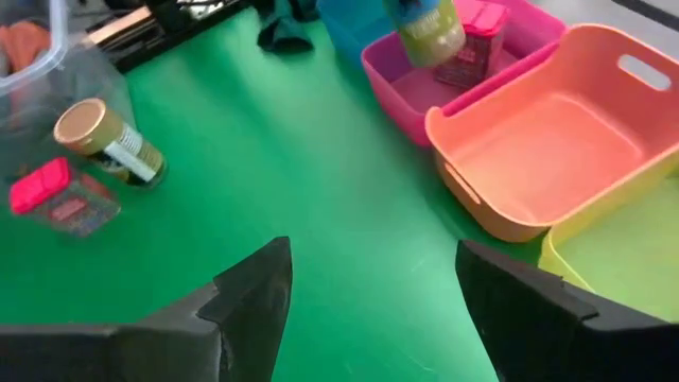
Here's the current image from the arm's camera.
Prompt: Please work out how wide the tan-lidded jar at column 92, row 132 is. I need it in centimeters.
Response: 5.5 centimeters.

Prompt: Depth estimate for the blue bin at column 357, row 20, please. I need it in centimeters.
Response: 49.7 centimeters.

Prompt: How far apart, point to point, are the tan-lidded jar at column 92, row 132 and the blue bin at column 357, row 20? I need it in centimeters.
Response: 36.7 centimeters.

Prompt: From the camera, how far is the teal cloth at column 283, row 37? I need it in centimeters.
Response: 49.2 centimeters.

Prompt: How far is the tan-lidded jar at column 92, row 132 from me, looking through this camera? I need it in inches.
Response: 13.8 inches.

